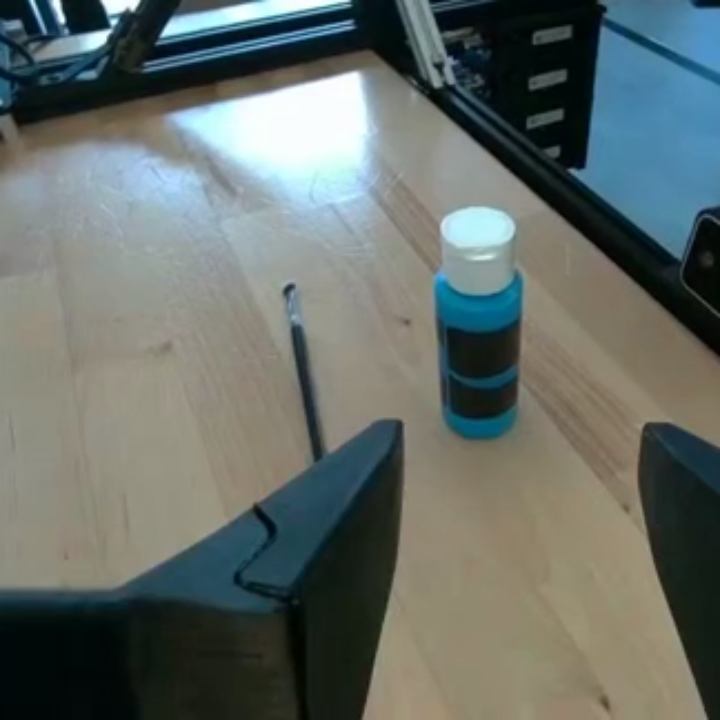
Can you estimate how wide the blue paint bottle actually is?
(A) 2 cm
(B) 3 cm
B
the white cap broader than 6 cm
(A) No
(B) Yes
A
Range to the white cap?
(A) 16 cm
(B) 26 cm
B
